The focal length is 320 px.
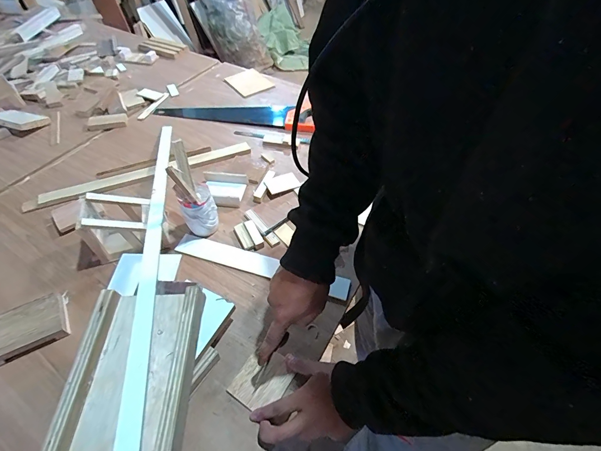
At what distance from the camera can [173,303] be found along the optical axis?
0.451 meters

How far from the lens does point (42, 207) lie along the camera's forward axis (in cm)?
69.7

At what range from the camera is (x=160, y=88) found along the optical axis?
3.317ft

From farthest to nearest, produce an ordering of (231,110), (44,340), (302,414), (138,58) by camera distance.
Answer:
(138,58) > (231,110) > (44,340) > (302,414)

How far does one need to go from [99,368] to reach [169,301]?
0.359ft

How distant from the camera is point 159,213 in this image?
23.29 inches

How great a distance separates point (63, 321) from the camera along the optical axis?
0.515 m

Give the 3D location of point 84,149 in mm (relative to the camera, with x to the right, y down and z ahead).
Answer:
(-555, -195, 827)

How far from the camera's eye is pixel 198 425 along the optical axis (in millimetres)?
449

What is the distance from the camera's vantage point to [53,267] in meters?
0.601

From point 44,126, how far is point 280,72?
83.79 inches

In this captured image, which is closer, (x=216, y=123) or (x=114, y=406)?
(x=114, y=406)

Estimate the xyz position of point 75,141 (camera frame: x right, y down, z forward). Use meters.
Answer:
(-0.594, -0.221, 0.849)

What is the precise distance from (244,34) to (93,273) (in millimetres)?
2489

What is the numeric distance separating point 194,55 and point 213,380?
3.678ft

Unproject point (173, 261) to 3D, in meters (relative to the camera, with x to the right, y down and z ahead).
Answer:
(-0.237, 0.067, 0.600)

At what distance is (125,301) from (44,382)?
18.5cm

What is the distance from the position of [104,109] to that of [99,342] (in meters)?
0.763

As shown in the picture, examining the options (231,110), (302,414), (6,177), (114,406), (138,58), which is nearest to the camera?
(114,406)

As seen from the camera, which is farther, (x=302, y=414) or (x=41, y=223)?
(x=41, y=223)

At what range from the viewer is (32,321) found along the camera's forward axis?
513mm

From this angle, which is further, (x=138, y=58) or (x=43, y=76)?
(x=138, y=58)

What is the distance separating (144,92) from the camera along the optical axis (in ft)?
3.199
